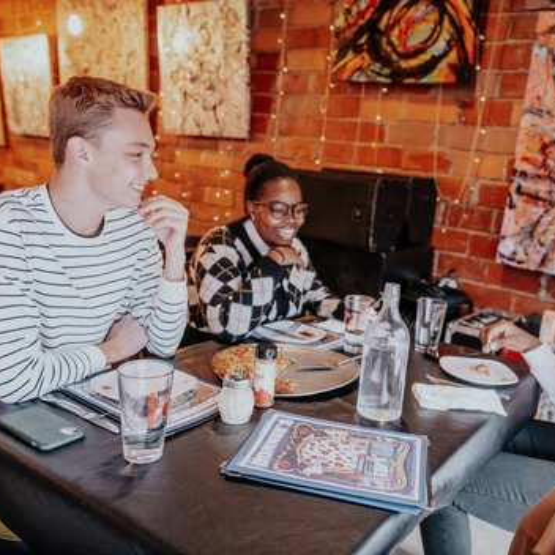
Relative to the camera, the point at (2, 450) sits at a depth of 1.30 metres.
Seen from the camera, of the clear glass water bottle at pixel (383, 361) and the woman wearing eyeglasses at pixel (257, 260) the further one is the woman wearing eyeglasses.
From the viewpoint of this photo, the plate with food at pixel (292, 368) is 1.70 metres away.
